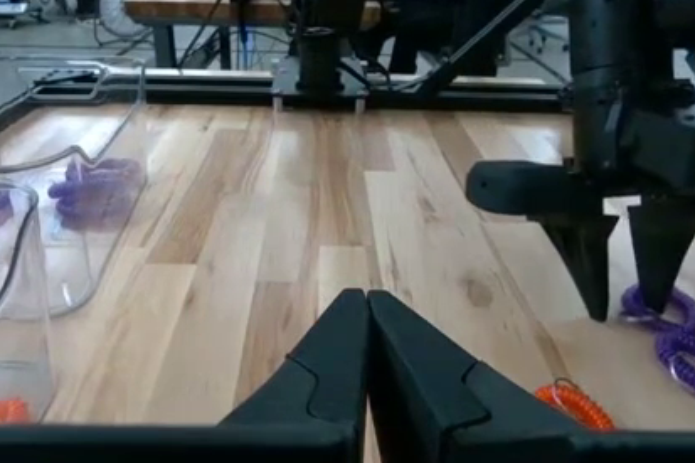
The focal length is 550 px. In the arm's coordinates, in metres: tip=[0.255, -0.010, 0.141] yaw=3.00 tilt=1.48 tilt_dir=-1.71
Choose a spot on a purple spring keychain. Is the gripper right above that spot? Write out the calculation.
Purple spring keychain: at (680, 345)
Where the gripper would land: below the image
Error right in the image ≈ 0.201 m
Error up in the image ≈ 0.167 m
Image right, in the arm's axes = (cos(yaw), sin(yaw)) = (cos(3.00), sin(3.00)) = (-0.990, 0.141)
Image up, in the arm's axes = (-sin(yaw), cos(yaw)) = (-0.141, -0.990)
Move = error right * image right + error up * image up = 0.201 * (-0.990, 0.141) + 0.167 * (-0.141, -0.990) = (-0.223, -0.137) m
Goal = tip + move = (0.255, -0.010) + (-0.223, -0.137) = (0.032, -0.147) m
Length of the move = sqrt((-0.223)^2 + (-0.137)^2) = 0.262 m
Lined up (within 0.02 m)? 0.262 >= 0.02, so no
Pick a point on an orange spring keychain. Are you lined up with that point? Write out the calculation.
Orange spring keychain: at (567, 394)
Where the gripper would land: below the image
Error right in the image ≈ 0.115 m
Error up in the image ≈ 0.121 m
Image right, in the arm's axes = (cos(yaw), sin(yaw)) = (cos(3.00), sin(3.00)) = (-0.990, 0.141)
Image up, in the arm's axes = (-sin(yaw), cos(yaw)) = (-0.141, -0.990)
Move = error right * image right + error up * image up = 0.115 * (-0.990, 0.141) + 0.121 * (-0.141, -0.990) = (-0.131, -0.104) m
Goal = tip + move = (0.255, -0.010) + (-0.131, -0.104) = (0.124, -0.114) m
Length of the move = sqrt((-0.131)^2 + (-0.104)^2) = 0.167 m
Lined up (within 0.02 m)? 0.167 >= 0.02, so no
